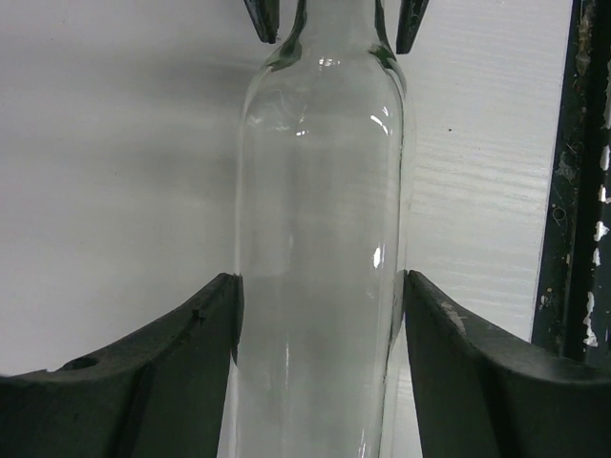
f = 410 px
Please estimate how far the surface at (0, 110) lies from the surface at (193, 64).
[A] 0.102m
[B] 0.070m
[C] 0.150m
[A] 0.102m
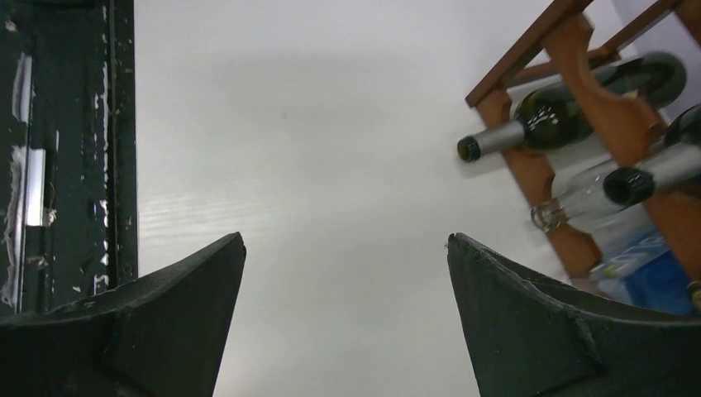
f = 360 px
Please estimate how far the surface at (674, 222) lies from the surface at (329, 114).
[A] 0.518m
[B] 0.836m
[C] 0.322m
[C] 0.322m
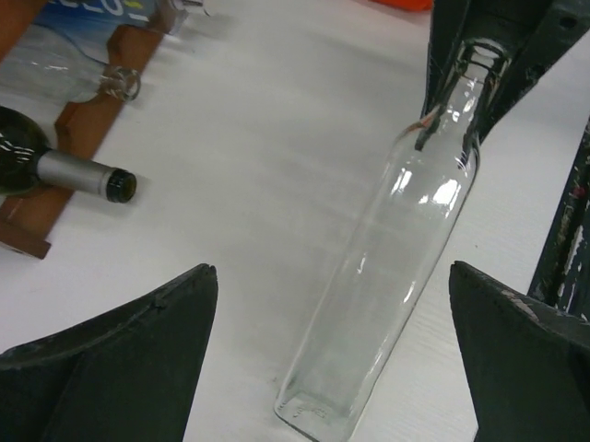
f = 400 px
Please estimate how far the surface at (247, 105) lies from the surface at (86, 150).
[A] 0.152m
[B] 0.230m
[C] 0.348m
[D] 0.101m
[A] 0.152m
